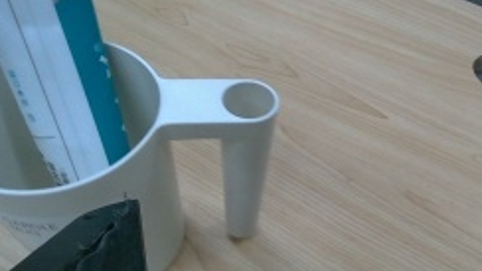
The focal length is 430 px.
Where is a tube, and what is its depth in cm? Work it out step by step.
Location: (44, 62)
Endpoints: (5, 71), (102, 38)
Apparent span = √((102 − 5)² + (71 − 38)²) = 102 px
Physical span ≈ 3.5 cm
Distance from the camera = focal length × physical span ÷ apparent span = 430 × 3.5 ÷ 102 = 14.8 cm
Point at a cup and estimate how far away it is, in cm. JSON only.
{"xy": [151, 202], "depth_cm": 16.4}
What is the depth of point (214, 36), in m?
0.328
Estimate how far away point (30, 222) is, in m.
0.138
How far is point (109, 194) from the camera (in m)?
0.140
